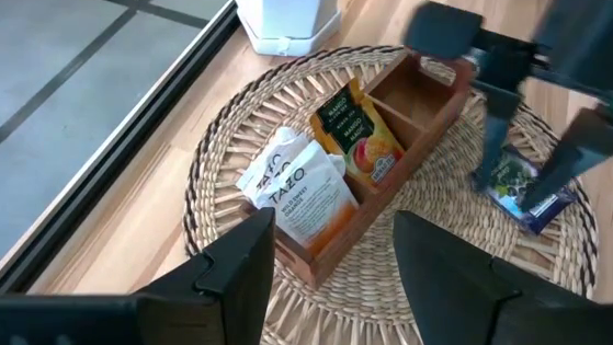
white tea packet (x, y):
x=298, y=188
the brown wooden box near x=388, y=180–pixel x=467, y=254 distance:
22 centimeters
